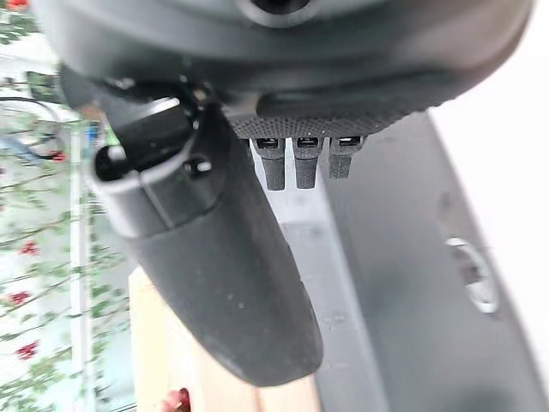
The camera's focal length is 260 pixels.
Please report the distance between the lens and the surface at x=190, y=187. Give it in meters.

0.057 meters or so.

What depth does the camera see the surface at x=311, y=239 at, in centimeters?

Maybe 31.8 centimeters.

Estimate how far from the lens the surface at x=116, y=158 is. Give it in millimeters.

Estimated at 61 millimeters.

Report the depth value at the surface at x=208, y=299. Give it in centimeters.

7.1 centimeters from the camera.

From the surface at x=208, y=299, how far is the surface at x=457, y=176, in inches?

About 25.2 inches apart.

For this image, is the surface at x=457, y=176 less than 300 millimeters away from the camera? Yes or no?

no

